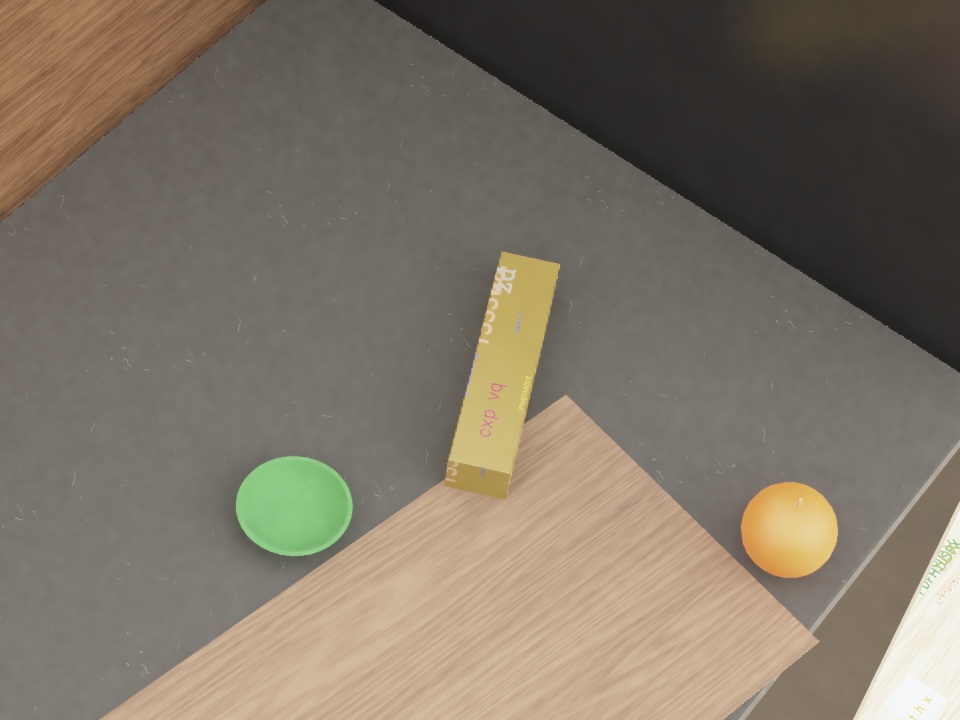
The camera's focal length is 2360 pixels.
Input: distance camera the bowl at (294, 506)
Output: 1.66 meters
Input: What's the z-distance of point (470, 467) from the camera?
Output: 1.66 meters
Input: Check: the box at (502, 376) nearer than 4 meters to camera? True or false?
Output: true
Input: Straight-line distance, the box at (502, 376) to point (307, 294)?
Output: 0.17 meters
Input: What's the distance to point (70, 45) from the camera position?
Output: 1.74 meters
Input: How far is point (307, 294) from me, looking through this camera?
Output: 1.77 meters
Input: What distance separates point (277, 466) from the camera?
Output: 1.66 meters
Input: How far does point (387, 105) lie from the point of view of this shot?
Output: 1.89 meters
